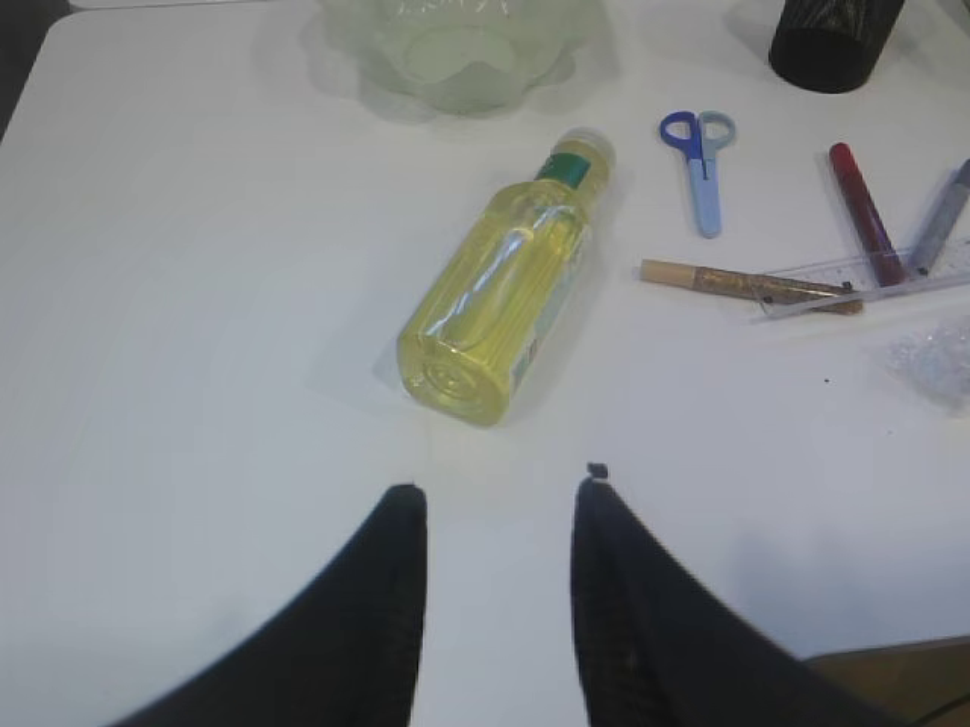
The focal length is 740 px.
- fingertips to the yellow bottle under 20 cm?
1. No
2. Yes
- 1.
